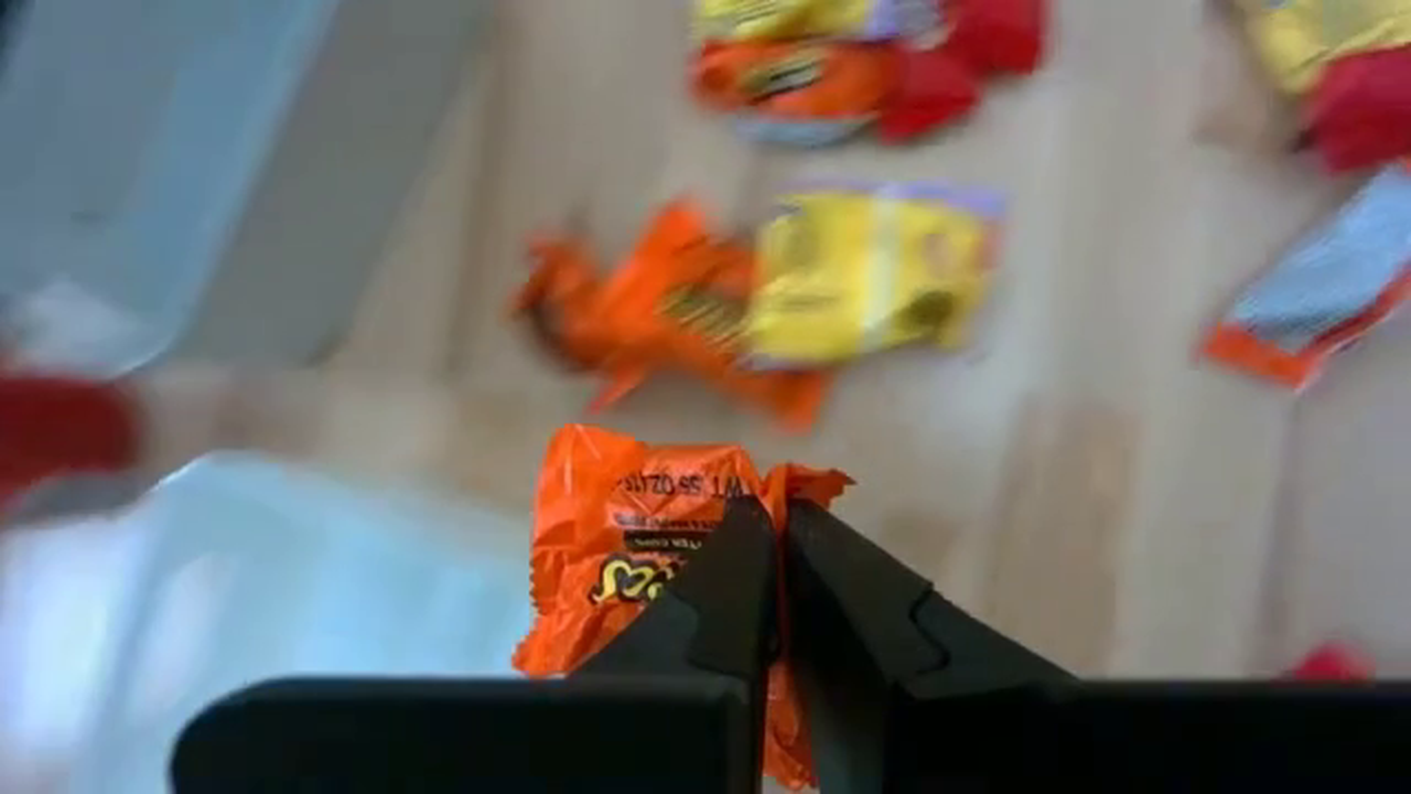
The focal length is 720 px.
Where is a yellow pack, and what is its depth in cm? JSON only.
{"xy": [874, 274], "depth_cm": 23.8}
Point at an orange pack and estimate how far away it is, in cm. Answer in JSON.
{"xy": [629, 503], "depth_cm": 10.7}
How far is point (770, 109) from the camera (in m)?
0.251
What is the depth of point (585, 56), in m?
0.277
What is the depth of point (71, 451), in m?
0.276
